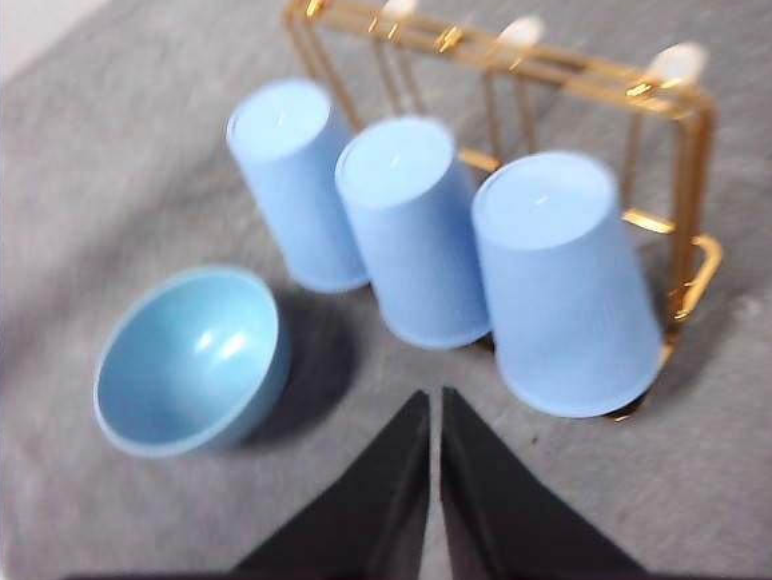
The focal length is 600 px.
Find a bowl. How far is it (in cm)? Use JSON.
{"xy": [188, 362], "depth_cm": 40.4}
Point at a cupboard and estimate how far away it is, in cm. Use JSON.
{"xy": [689, 187], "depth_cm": 24.2}
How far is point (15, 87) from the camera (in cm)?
72.1
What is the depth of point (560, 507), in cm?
7.9
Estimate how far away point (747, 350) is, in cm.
32.8
